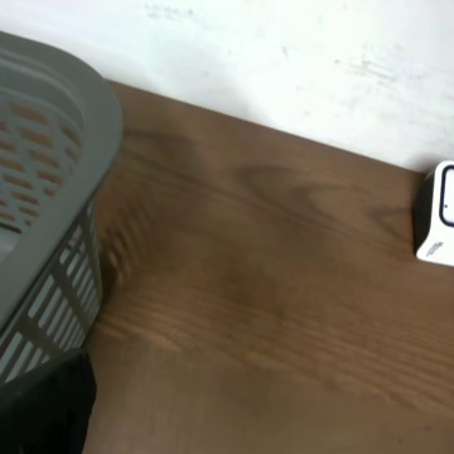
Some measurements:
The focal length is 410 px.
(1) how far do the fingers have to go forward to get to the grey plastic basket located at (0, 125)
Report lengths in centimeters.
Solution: 26.9 cm
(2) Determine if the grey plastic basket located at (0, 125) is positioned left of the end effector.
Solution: yes
